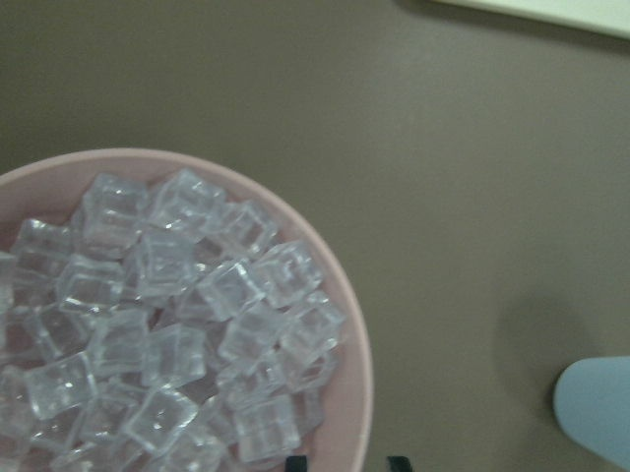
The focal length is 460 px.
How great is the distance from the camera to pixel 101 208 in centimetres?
20.0

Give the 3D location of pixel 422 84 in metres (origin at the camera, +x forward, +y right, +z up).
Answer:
(0.334, 0.079, 0.113)

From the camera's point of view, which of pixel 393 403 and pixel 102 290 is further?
pixel 393 403

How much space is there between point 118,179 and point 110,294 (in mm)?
52

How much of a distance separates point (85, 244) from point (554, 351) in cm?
30.8

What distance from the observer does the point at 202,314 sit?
213 millimetres

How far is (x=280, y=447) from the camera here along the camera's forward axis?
8.30 inches

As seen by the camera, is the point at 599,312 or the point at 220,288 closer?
the point at 220,288

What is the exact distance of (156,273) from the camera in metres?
0.207

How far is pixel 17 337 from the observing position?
20.1 cm

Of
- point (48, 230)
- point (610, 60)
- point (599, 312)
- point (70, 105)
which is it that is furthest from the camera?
point (610, 60)

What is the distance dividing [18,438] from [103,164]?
12.4 cm

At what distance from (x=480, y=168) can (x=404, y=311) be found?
0.121 metres

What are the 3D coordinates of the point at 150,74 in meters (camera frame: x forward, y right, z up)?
(0.293, -0.106, 0.105)

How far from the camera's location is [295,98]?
0.311 m

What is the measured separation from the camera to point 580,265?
1.112 feet

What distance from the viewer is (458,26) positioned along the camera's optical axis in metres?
0.347

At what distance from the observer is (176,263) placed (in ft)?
0.683

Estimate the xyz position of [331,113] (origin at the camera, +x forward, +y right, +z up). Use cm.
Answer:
(31.5, 1.1, 8.6)

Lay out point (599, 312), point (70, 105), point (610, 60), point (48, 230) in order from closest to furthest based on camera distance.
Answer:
point (48, 230)
point (70, 105)
point (599, 312)
point (610, 60)

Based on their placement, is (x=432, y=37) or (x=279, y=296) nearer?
(x=279, y=296)

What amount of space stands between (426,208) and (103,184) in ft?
0.684

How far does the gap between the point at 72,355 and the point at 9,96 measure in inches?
6.83
